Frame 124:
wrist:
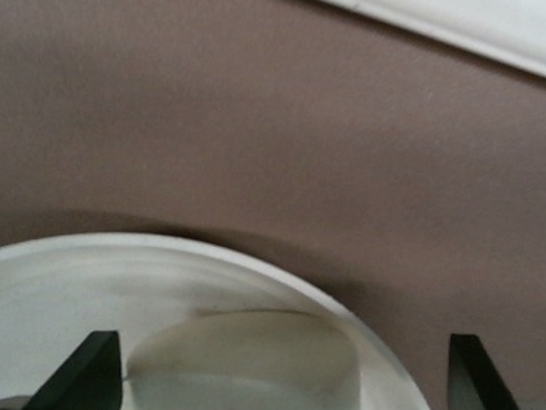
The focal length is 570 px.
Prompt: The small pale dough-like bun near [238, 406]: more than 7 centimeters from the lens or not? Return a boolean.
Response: true

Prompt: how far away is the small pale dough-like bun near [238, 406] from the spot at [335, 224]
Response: ~6.0 centimeters

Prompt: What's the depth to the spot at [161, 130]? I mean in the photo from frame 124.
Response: ~16.9 centimeters

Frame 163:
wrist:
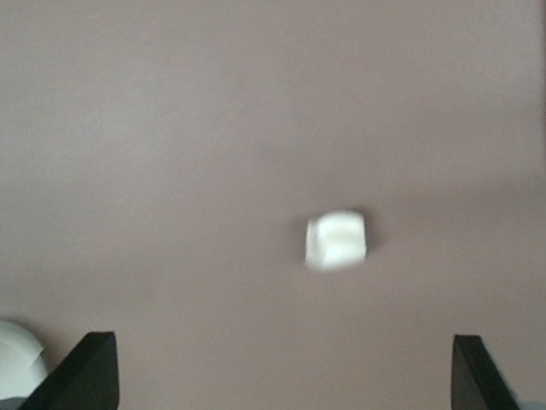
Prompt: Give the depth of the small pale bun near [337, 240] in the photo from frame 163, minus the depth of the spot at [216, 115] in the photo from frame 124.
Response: 31.3 centimeters

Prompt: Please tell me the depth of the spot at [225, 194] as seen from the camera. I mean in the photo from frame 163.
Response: ~50.4 centimeters

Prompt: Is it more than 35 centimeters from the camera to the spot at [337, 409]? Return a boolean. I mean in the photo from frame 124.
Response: false

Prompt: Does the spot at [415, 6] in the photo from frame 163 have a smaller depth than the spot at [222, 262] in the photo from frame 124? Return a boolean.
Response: false

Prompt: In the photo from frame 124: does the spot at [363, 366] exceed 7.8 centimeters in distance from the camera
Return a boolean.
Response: true

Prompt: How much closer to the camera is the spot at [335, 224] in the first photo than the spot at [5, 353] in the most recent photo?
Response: 33.1 centimeters

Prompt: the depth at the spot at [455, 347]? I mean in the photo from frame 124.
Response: ~14.0 centimeters

